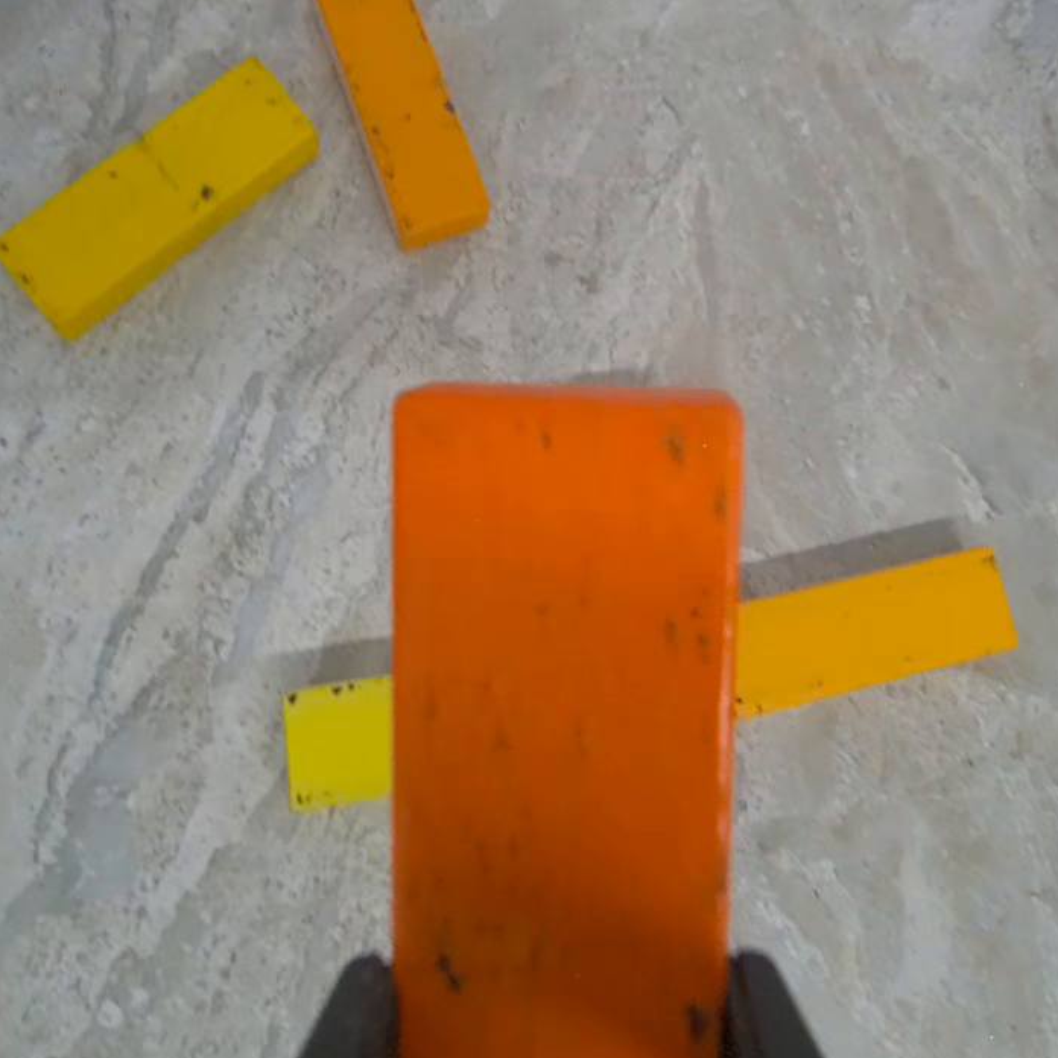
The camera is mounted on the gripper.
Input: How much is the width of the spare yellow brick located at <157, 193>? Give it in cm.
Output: About 3.3 cm.
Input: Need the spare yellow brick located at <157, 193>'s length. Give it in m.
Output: About 0.088 m.
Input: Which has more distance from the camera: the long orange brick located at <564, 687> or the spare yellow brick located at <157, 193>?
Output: The spare yellow brick.
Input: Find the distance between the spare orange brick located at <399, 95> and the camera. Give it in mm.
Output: About 305 mm.
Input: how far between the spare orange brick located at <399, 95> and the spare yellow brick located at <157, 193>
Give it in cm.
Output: About 7.4 cm.
